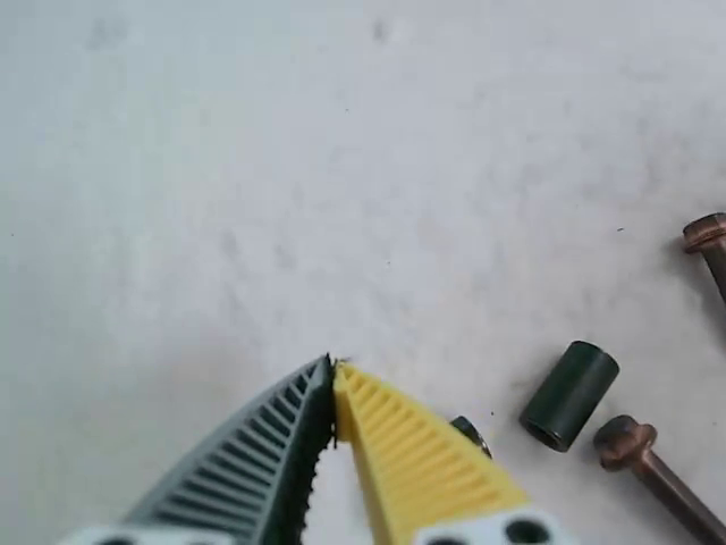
The depth of the dark cylinder at pixel (556, 414) is 16 centimetres.
As the crow flies, the dark cylinder at pixel (556, 414) to the copper bolt at pixel (624, 442) is 2 centimetres.
The longest side of the dark cylinder at pixel (556, 414) is approximately 4 centimetres.
